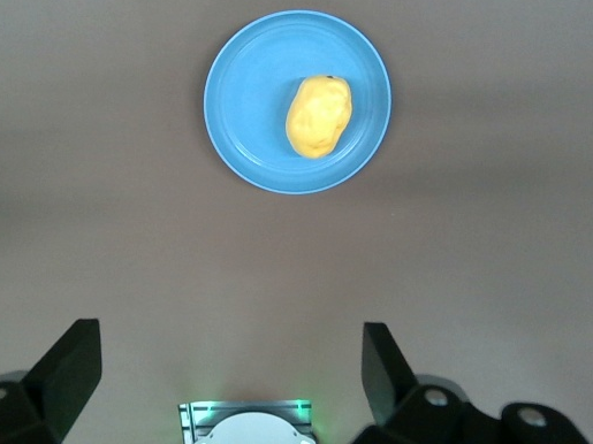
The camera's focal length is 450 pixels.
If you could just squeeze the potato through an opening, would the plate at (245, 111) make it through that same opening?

No.

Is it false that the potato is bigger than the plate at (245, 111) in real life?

Yes.

